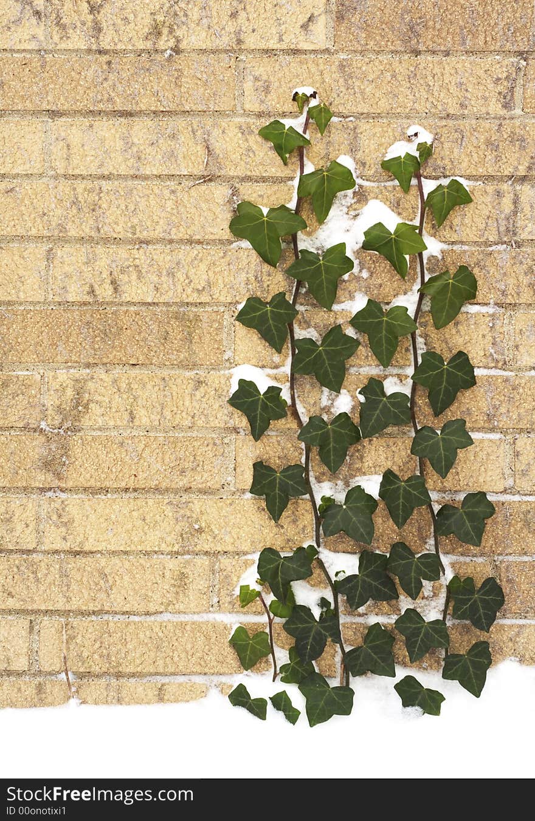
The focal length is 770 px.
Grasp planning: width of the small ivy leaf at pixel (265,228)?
7.7 centimeters.
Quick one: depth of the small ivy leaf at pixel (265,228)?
82.3 centimeters.
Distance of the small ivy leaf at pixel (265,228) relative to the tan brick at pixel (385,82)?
20.9 centimeters.
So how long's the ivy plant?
67.7 centimeters.
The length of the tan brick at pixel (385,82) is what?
29.2 centimeters.
